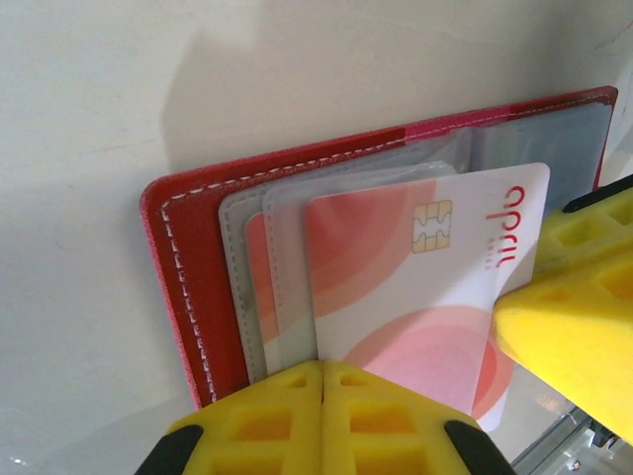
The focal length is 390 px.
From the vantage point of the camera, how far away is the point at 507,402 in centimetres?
18.8

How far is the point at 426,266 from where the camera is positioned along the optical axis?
0.279ft

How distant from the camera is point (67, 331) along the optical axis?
0.213ft

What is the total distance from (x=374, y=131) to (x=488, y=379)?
77 mm

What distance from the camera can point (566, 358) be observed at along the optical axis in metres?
0.086

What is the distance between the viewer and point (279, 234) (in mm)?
72

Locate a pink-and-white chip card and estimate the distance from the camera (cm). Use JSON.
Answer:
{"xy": [415, 287], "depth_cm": 8.7}

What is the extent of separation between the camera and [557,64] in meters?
0.119

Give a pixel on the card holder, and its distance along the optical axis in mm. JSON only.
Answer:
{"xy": [188, 297], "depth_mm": 71}

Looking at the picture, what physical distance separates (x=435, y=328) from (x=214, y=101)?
2.77 inches

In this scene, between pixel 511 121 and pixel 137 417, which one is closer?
pixel 137 417

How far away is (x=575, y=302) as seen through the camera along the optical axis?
0.080 m

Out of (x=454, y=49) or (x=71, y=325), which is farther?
(x=454, y=49)

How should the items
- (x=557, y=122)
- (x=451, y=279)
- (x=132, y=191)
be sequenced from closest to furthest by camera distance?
(x=132, y=191)
(x=451, y=279)
(x=557, y=122)

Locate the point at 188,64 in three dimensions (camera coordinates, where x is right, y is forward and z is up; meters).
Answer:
(-0.021, 0.062, 0.028)

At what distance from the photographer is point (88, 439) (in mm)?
73

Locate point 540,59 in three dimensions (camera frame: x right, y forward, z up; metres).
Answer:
(0.066, 0.113, 0.052)

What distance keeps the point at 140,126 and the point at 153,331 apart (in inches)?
1.48

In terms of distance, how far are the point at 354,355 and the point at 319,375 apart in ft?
0.035
